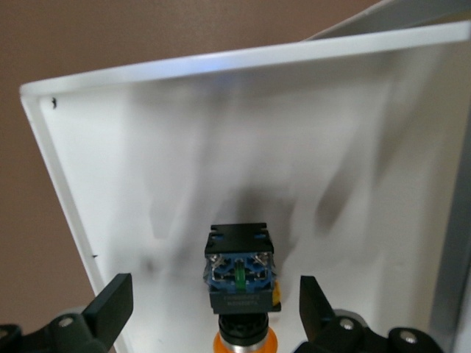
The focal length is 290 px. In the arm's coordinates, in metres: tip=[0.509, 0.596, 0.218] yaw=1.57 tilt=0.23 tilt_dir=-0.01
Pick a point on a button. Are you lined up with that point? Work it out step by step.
Button: pixel (241, 290)
Where the gripper would land: (218, 281)
Gap right in the image ~ 0.013 m
Gap up in the image ~ 0.009 m (measured in the arm's xy plane; from this camera angle, the point appears below the landing spot)
Image right, in the arm's axes = (cos(yaw), sin(yaw)) = (cos(1.57), sin(1.57)) = (0.001, 1.000)
Image up, in the arm's axes = (-sin(yaw), cos(yaw)) = (-1.000, 0.001)
Move = gap right * image right + gap up * image up = 0.013 * (0.001, 1.000) + 0.009 * (-1.000, 0.001) = (-0.009, 0.013) m
New position = tip + move = (0.509, 0.596) + (-0.009, 0.013) = (0.500, 0.609) m
Length of the move = sqrt((-0.009)**2 + 0.013**2) = 0.016 m
Lined up (within 0.02 m)? 0.016 < 0.02, so yes
